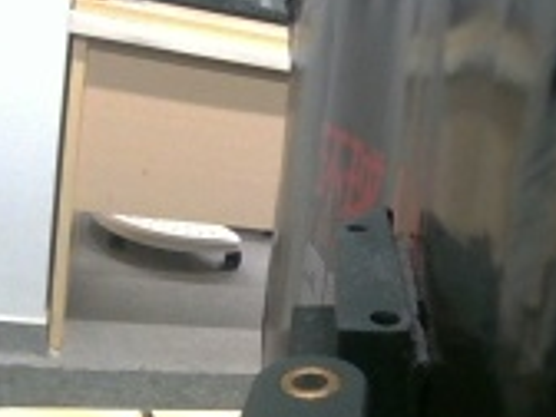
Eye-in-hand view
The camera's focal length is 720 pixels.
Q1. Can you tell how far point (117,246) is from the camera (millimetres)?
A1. 2136 mm

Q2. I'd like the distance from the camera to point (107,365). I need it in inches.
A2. 61.5 in

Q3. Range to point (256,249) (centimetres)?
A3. 229.0 cm

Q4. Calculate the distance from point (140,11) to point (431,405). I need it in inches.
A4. 55.0 in

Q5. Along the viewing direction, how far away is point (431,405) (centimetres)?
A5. 8.5 cm

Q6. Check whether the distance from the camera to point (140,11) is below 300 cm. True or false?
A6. true

